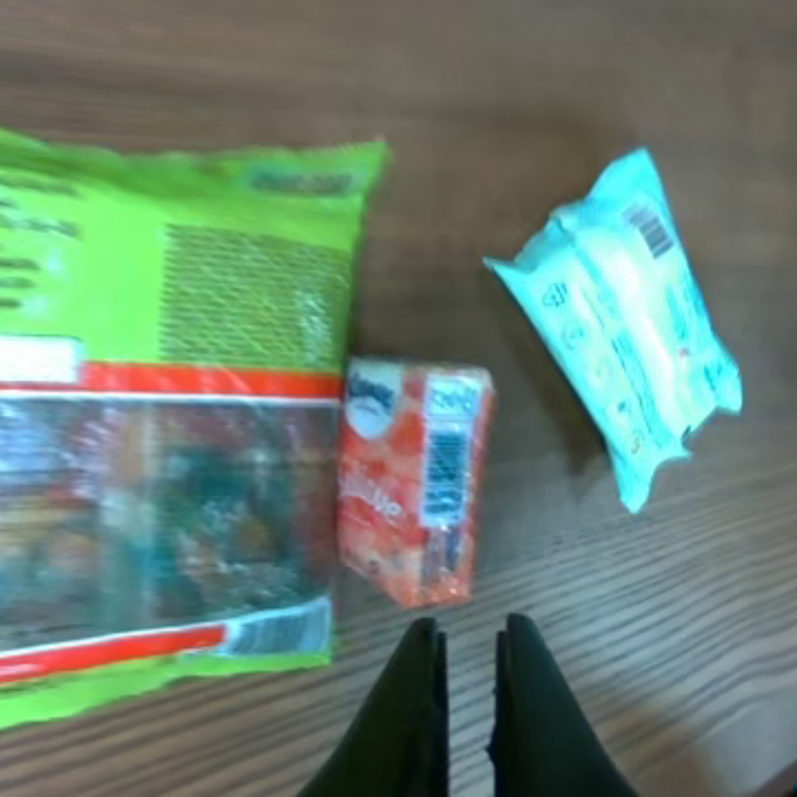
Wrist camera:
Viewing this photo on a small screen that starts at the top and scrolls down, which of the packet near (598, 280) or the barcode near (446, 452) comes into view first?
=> the packet
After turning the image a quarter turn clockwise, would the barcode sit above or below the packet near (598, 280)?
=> above
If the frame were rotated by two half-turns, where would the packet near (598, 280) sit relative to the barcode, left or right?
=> right
